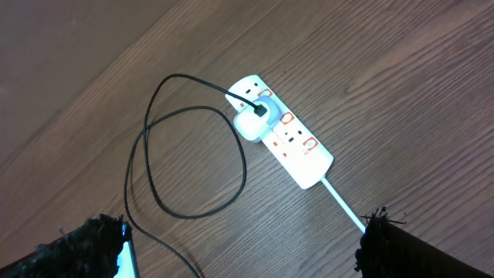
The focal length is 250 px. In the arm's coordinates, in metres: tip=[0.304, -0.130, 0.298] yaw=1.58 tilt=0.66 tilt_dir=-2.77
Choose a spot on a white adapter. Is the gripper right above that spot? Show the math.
White adapter: at (276, 128)
Where the gripper would land: (297, 195)
Error right in the picture ≈ -0.027 m
Error up in the picture ≈ 0.102 m
Picture right, in the arm's axes = (cos(yaw), sin(yaw)) = (cos(1.58), sin(1.58)) = (-0.009, 1.000)
Picture up, in the arm's axes = (-sin(yaw), cos(yaw)) = (-1.000, -0.009)
Move = error right × picture right + error up × picture up = -0.027 × (-0.009, 1.000) + 0.102 × (-1.000, -0.009) = (-0.102, -0.028) m
New position = tip + move = (0.304, -0.130) + (-0.102, -0.028) = (0.202, -0.158) m
Distance to move = √((-0.102)² + (-0.028)²) = 0.106 m
Lined up (within 0.02 m)? 0.106 ≥ 0.02, so no
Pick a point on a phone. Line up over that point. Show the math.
Phone: at (126, 259)
Where the gripper would land: (297, 195)
Error right in the picture ≈ -0.304 m
Error up in the picture ≈ -0.118 m
Picture right, in the arm's axes = (cos(yaw), sin(yaw)) = (cos(1.58), sin(1.58)) = (-0.009, 1.000)
Picture up, in the arm's axes = (-sin(yaw), cos(yaw)) = (-1.000, -0.009)
Move = error right × picture right + error up × picture up = -0.304 × (-0.009, 1.000) + (-0.118) × (-1.000, -0.009) = (0.121, -0.303) m
New position = tip + move = (0.304, -0.130) + (0.121, -0.303) = (0.425, -0.433) m
Distance to move = √(0.121² + (-0.303)²) = 0.326 m
Already lined up (within 0.02 m)? 0.326 ≥ 0.02, so no
